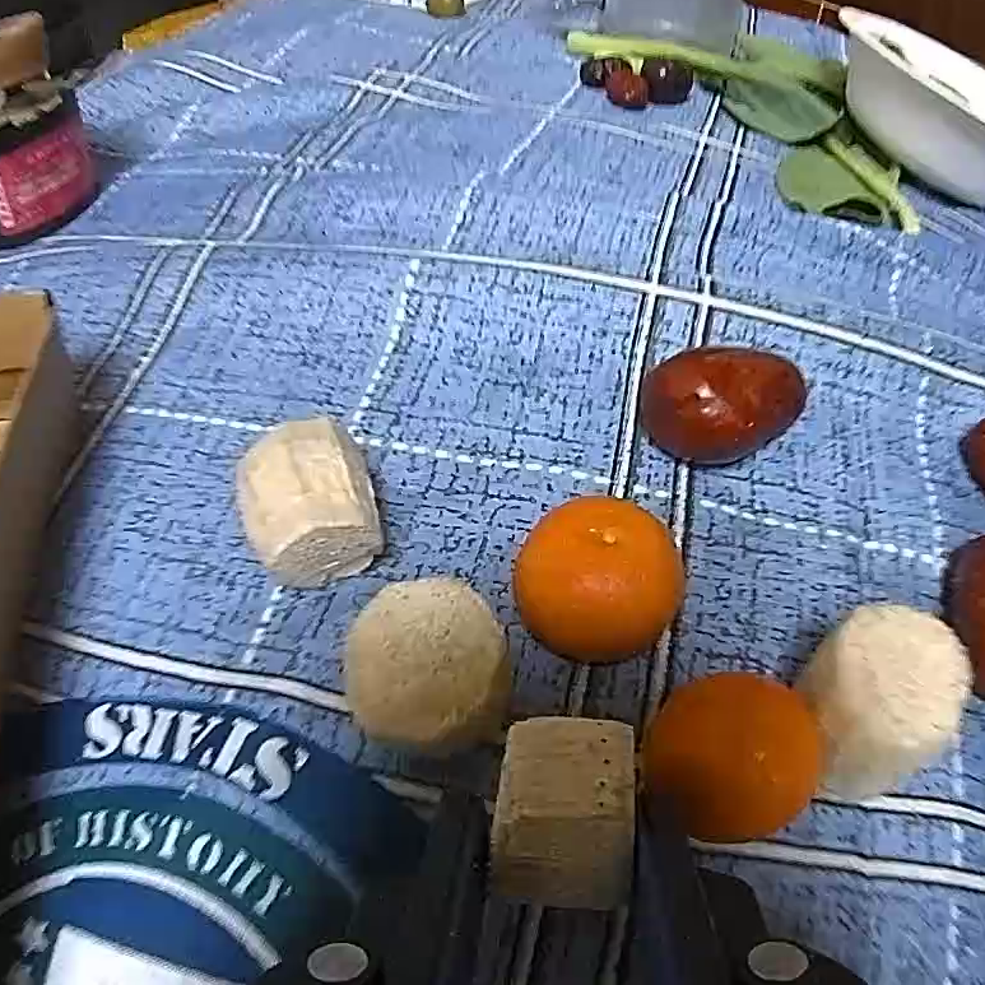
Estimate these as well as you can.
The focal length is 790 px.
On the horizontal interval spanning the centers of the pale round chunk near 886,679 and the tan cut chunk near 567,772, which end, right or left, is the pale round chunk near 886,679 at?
Right
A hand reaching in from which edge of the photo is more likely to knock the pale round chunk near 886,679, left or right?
Right
